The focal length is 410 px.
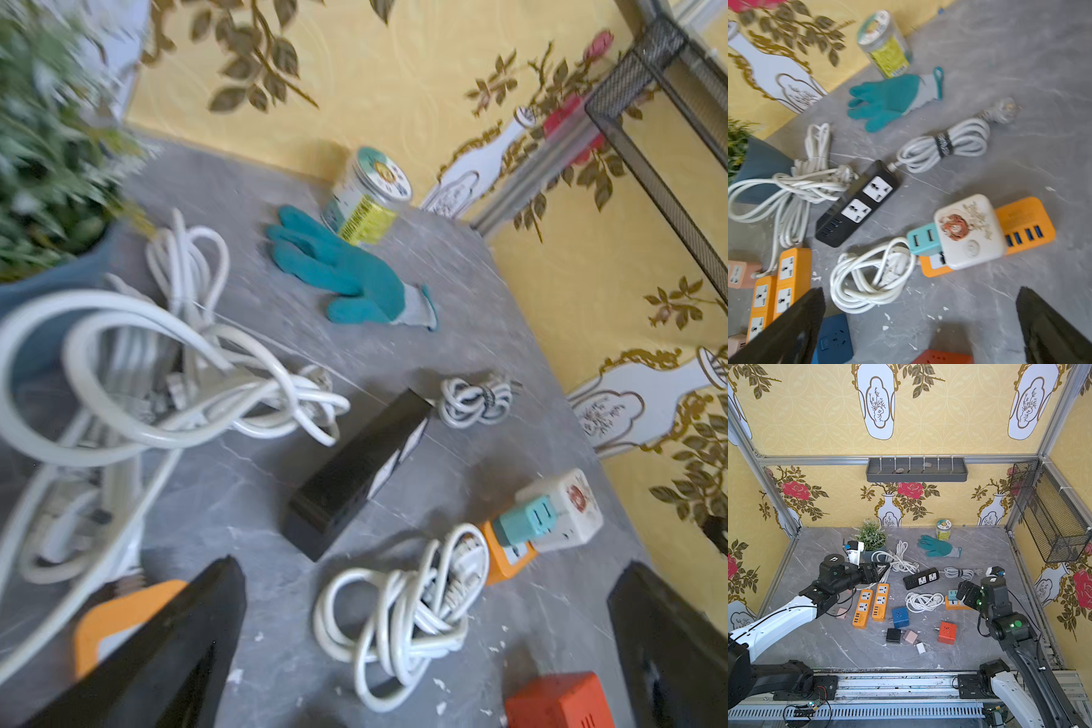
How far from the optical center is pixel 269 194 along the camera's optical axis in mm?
479

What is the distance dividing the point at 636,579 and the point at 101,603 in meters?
0.264

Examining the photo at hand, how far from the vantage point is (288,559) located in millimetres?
301

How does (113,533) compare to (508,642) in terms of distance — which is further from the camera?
(508,642)

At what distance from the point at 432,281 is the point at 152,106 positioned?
14.44 inches

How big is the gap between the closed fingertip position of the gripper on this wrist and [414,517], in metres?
0.292

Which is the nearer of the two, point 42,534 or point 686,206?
point 42,534

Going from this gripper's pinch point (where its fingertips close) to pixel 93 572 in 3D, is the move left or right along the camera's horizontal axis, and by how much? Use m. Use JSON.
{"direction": "left", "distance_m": 0.141}

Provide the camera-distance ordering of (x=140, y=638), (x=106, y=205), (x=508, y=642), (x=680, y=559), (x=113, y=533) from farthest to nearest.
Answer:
(x=680, y=559) → (x=508, y=642) → (x=113, y=533) → (x=106, y=205) → (x=140, y=638)

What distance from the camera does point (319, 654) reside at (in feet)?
0.929

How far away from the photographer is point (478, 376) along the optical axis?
1.763ft

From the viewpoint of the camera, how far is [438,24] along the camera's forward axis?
44.7 centimetres

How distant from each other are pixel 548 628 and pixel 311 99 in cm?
60.0

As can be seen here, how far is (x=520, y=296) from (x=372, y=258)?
0.418 m

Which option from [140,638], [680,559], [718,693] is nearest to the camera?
[718,693]

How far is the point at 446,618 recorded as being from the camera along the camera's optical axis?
32.2 centimetres

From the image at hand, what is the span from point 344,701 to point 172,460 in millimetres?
189

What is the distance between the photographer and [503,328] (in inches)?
25.11

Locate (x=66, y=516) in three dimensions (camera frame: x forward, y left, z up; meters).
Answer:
(0.224, 0.142, -0.069)

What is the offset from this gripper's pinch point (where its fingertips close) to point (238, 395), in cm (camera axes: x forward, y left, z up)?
(16.0, 8.6, 3.1)

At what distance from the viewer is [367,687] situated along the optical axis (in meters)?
0.289

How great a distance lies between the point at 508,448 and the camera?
1.635 feet

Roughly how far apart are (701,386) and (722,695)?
687mm

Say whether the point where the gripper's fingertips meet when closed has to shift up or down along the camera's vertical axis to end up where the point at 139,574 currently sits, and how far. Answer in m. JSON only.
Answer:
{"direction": "down", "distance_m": 0.060}

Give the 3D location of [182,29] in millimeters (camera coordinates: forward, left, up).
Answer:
(382, 159, 280)

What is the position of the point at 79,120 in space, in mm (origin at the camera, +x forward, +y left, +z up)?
(179, 112, 92)
